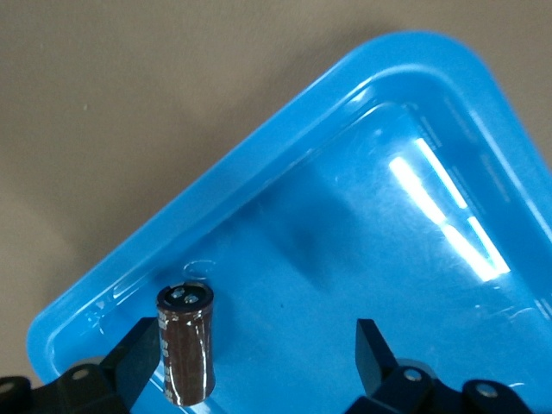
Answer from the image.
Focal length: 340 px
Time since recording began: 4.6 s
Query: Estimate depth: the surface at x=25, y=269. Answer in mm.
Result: 199
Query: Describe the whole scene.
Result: A shiny blue tray sits at an angle on a plain tan surface, with bright light reflecting off it. A dark brown cylinder with two metal terminals on top stands by the left black gripper finger, and another black finger is at the lower right.
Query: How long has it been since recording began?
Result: 4.6 s
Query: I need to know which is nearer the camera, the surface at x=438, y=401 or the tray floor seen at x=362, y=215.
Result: surface at x=438, y=401
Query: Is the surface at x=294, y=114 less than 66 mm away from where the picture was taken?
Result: No.
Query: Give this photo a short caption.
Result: Brown cylinder in a blue tray
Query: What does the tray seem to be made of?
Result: Glossy plastic
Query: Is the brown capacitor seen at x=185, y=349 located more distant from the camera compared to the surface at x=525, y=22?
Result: Yes.
